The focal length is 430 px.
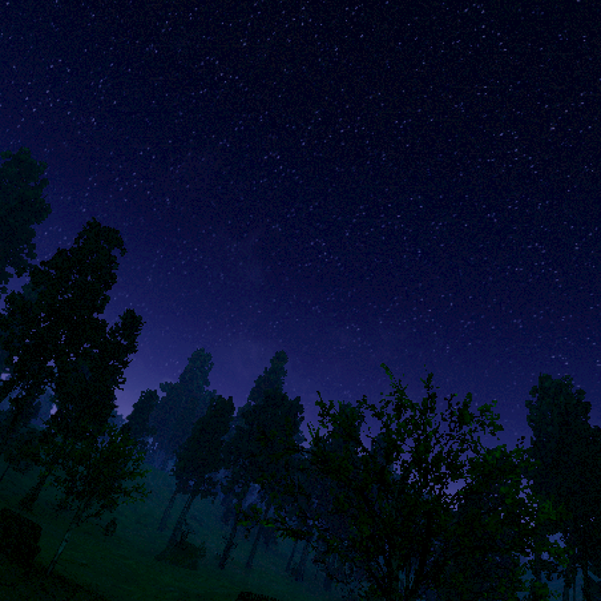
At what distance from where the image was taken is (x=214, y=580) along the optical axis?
201 ft

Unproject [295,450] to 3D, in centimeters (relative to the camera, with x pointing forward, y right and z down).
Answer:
(1950, -25, 706)

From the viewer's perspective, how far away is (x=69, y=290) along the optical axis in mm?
64706

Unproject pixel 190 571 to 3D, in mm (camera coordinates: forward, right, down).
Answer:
(62178, -16953, 41691)

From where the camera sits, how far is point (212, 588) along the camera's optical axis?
48.6 m

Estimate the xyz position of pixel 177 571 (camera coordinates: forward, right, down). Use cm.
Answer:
(5892, -1802, 3954)

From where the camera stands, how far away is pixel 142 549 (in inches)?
2658

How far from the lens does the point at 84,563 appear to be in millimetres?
40066

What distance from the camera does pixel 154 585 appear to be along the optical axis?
4284cm

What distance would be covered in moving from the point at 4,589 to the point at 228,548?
57.9 m

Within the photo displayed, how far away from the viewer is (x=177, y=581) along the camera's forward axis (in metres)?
49.5

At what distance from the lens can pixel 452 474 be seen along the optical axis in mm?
20414

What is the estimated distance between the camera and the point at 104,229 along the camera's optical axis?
72663 millimetres

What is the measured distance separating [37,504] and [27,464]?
17520 millimetres
